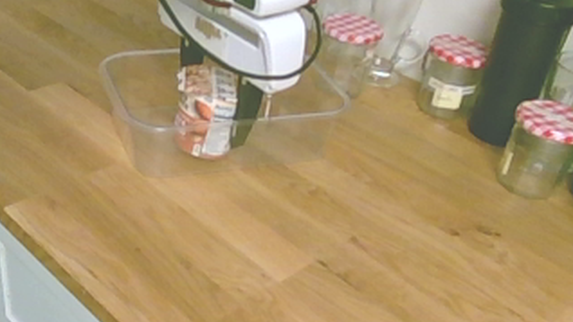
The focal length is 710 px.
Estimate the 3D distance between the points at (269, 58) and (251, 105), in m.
0.086
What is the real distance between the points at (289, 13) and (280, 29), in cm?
2.3
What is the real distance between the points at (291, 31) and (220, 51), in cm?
9.4
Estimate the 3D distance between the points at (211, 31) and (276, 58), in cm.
10.0
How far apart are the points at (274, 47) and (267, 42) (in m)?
0.009
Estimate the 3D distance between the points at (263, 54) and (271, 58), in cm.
1.5
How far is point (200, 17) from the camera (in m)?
0.741
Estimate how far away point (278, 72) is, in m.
0.676
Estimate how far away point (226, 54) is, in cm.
72.9
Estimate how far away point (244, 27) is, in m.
0.696
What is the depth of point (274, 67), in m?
0.672
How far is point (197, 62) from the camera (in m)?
0.793
